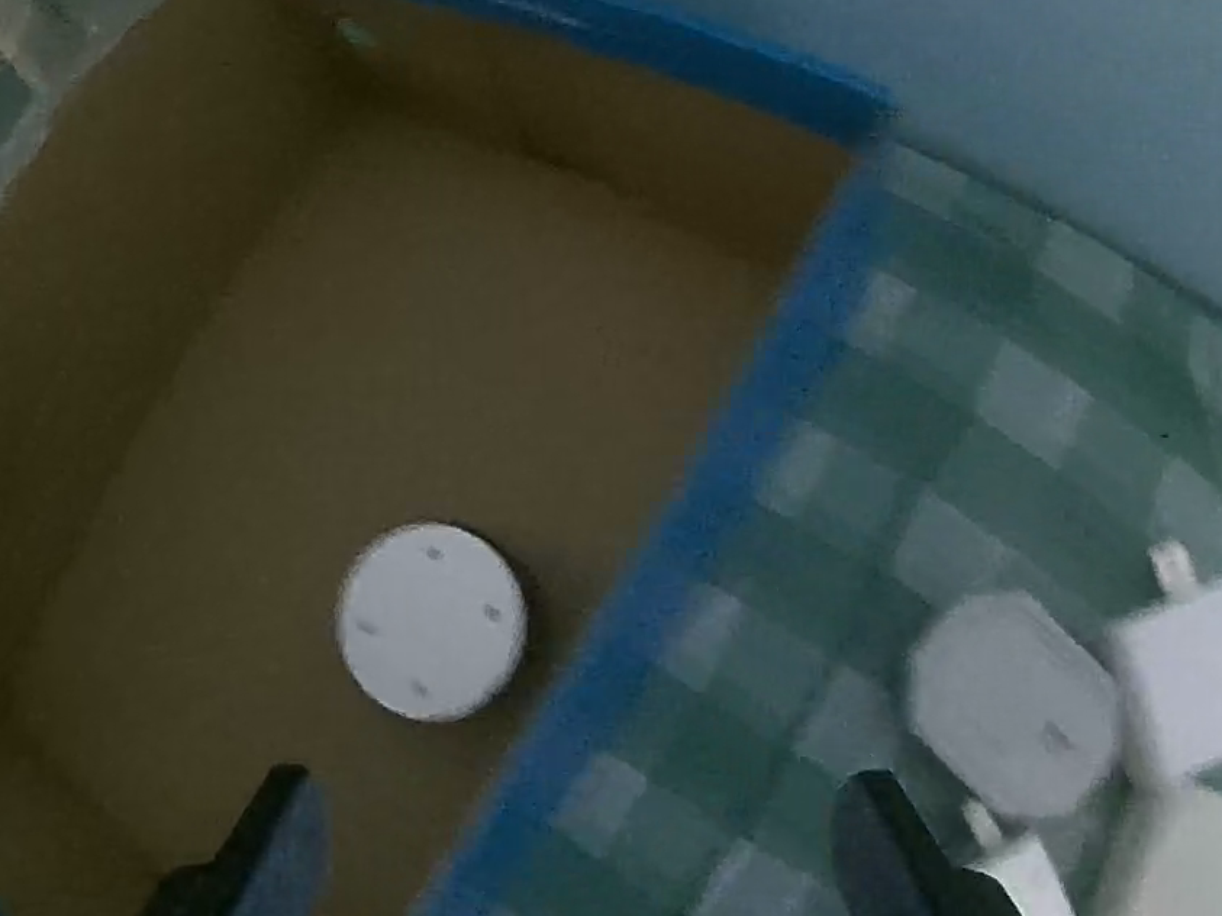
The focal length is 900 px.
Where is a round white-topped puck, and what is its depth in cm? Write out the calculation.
Position in the image: (434, 605)
Edges: (431, 523), (431, 721)
Apparent size = 721 - 523 = 198 px
True size: about 5.9 cm
Distance from the camera = focal length * true size / apparent size = 900 * 5.9 / 198 = 26.8 cm
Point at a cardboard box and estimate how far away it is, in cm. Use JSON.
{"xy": [377, 238], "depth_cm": 32.1}
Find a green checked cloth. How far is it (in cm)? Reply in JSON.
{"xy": [1029, 407], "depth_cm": 26.7}
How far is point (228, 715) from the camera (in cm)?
30.3
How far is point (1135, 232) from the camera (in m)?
0.24
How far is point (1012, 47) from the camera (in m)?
0.20
